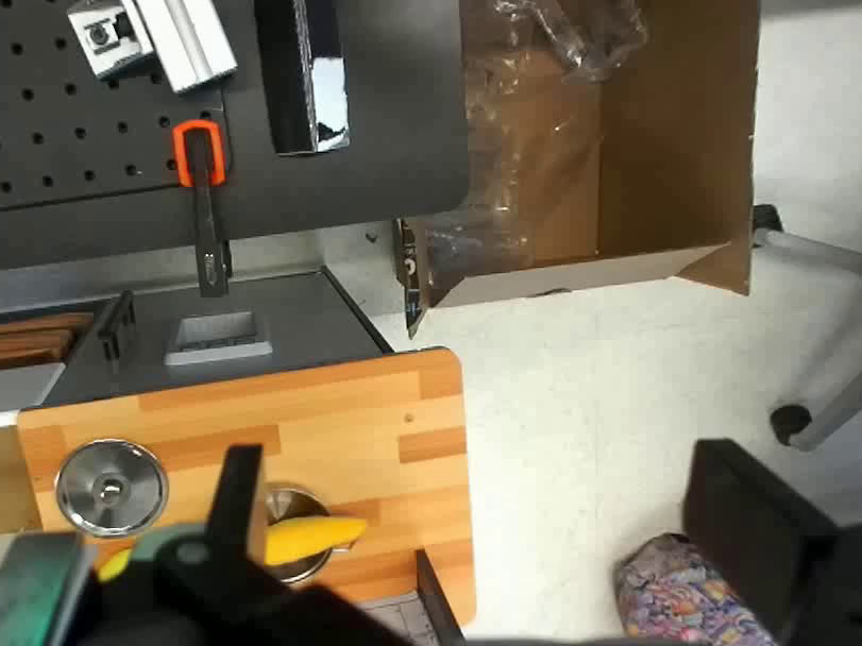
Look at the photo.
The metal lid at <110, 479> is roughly 0.097 m across.
